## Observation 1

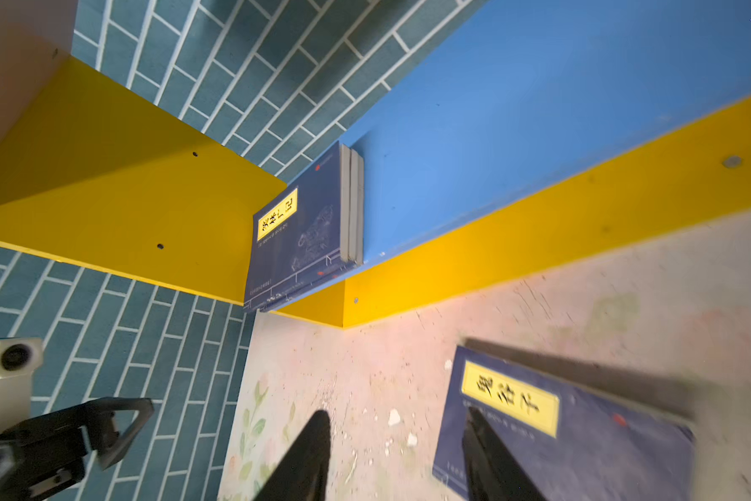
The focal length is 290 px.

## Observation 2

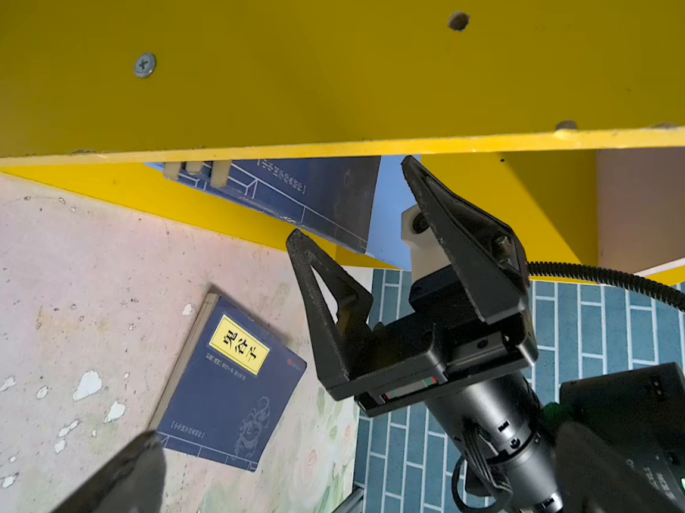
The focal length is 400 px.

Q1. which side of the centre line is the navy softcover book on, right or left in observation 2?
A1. Left.

